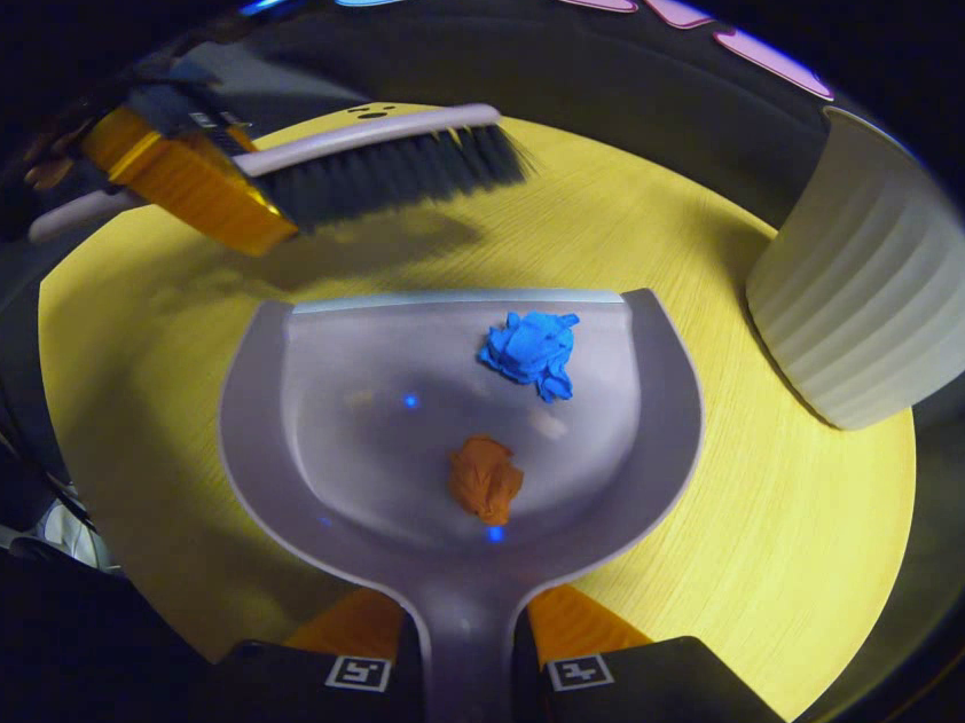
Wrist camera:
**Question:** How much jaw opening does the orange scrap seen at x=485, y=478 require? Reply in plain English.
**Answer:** Somewhere near 0.033 metres.

